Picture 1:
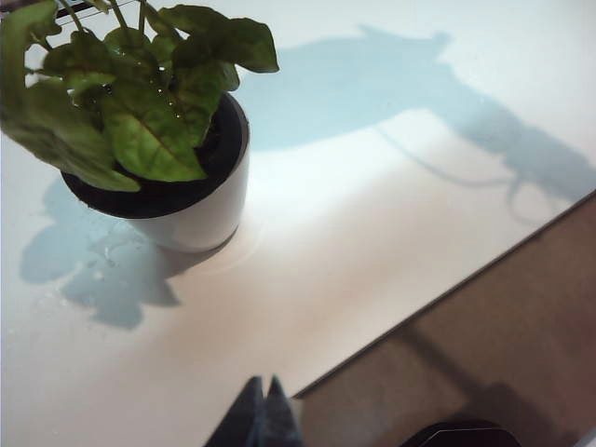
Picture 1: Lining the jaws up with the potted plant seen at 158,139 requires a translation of 75 millimeters to the left and 5 millimeters up.
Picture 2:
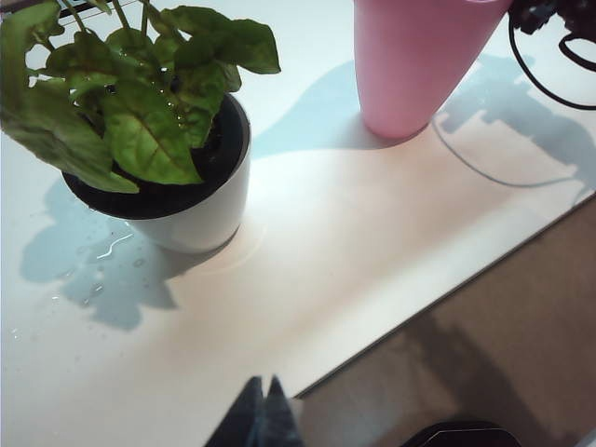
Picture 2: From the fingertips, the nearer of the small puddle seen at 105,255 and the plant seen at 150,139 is the plant.
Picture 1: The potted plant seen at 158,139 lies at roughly 239 millimeters from the camera.
